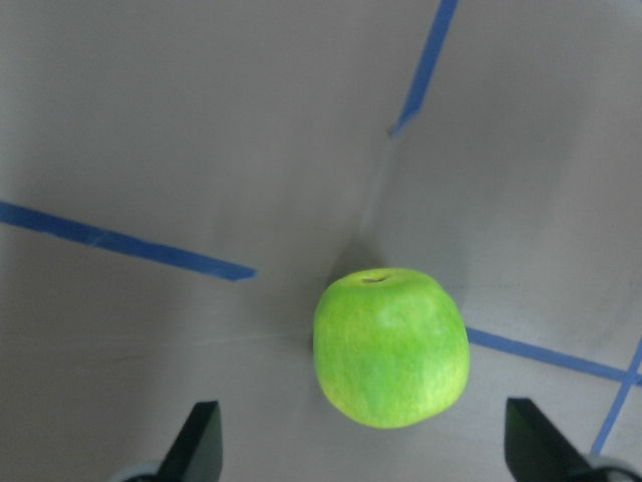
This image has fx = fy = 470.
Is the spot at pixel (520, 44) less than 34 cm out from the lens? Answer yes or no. yes
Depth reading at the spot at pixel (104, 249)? approximately 23.6 cm
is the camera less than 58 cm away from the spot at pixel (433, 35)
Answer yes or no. yes
